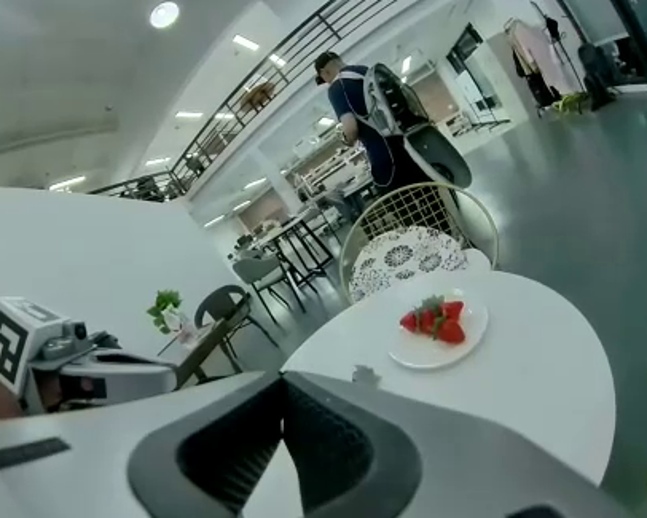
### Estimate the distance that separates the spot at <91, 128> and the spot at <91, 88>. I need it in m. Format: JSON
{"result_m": 1.10}

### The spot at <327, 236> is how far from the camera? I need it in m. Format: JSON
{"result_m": 3.78}

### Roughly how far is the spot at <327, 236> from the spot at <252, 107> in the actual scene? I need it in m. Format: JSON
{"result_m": 3.23}

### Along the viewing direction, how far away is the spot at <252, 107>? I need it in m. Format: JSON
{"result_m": 4.38}

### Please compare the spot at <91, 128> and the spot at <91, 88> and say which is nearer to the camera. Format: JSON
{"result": "spot at <91, 88>"}

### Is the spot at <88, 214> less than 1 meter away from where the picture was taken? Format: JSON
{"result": false}

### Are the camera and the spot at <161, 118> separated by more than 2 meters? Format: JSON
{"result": true}

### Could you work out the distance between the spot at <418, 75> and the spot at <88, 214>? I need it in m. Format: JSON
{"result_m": 6.63}

